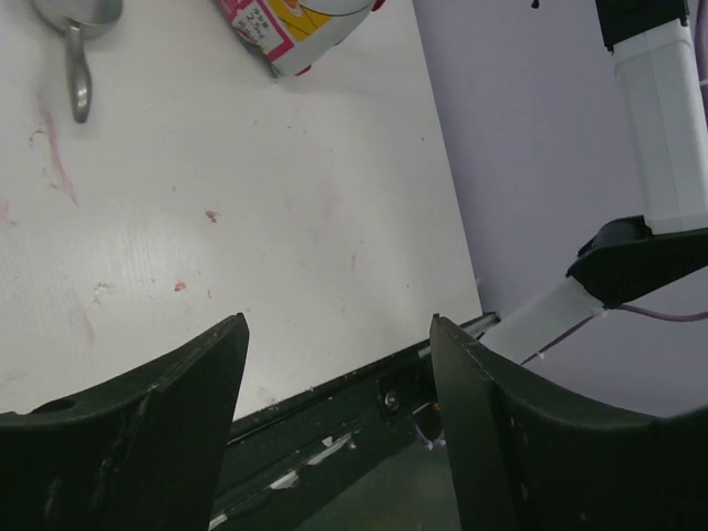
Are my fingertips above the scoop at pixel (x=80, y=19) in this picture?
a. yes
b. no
b
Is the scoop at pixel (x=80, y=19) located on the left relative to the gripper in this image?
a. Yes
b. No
a
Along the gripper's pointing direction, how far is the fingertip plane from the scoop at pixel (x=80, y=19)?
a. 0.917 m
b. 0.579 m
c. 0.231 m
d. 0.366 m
d
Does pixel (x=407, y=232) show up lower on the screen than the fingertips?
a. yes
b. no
b
